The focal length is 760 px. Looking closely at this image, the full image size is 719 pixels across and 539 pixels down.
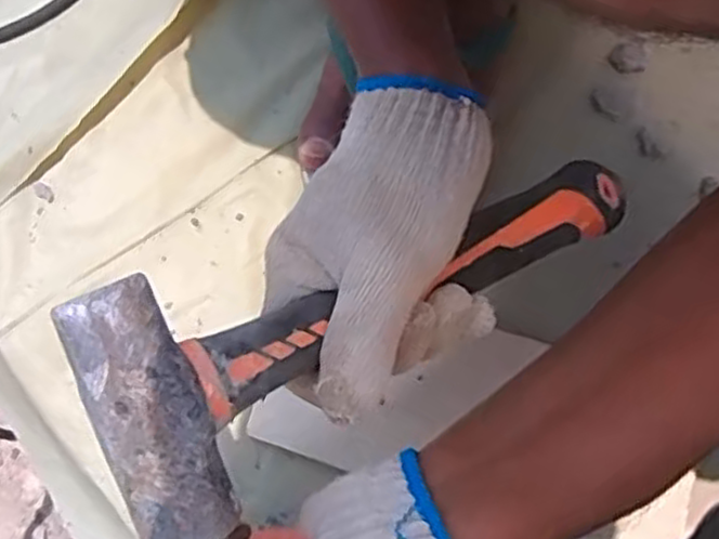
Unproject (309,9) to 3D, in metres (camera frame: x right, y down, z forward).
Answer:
(-0.035, -0.176, 0.505)

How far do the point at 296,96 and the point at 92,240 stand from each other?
16.3cm

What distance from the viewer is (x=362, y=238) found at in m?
0.32

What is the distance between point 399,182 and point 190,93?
0.752ft

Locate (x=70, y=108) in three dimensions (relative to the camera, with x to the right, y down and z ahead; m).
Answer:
(-0.186, -0.104, 0.463)

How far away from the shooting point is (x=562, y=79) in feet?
1.74

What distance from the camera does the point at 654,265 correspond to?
0.34 meters

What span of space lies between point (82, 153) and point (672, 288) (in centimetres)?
34.5

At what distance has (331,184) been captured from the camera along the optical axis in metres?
0.33

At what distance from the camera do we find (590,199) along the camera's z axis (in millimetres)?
400

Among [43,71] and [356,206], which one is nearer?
[356,206]

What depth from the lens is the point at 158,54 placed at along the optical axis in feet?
1.60

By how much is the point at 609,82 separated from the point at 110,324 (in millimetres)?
391

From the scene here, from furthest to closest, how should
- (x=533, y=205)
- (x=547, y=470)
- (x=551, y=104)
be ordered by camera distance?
1. (x=551, y=104)
2. (x=533, y=205)
3. (x=547, y=470)

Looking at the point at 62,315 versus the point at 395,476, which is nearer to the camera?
the point at 62,315

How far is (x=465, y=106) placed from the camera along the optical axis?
329 mm

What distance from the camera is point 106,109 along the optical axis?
473 millimetres

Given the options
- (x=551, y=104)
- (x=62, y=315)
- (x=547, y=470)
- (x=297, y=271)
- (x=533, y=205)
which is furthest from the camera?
(x=551, y=104)

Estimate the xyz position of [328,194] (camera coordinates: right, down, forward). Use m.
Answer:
(-0.015, -0.033, 0.329)

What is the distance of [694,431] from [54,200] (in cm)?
36.4

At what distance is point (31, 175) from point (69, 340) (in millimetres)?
230

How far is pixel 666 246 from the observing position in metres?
0.35
